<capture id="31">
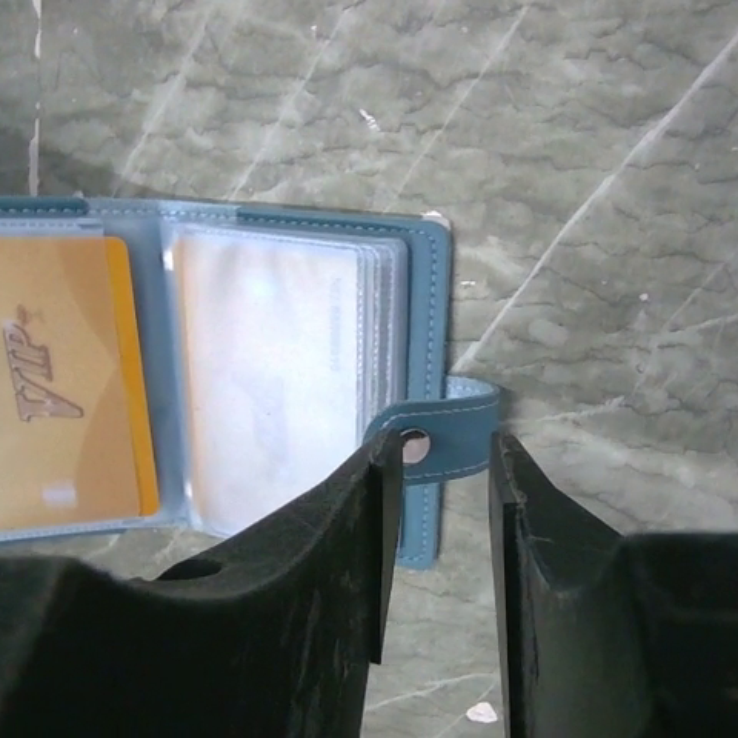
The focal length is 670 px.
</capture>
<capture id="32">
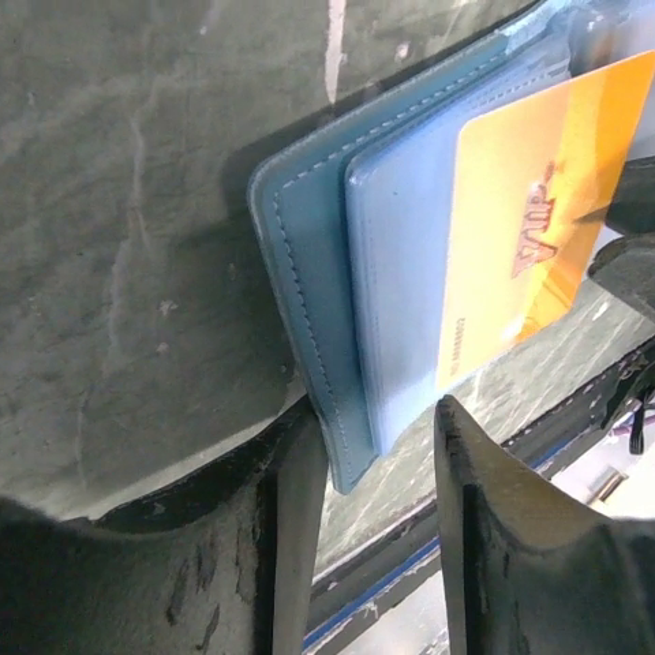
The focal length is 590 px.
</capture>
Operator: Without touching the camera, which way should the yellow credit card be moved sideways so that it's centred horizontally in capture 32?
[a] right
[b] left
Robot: [b]
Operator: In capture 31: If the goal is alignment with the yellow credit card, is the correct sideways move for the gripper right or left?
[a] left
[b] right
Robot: [a]
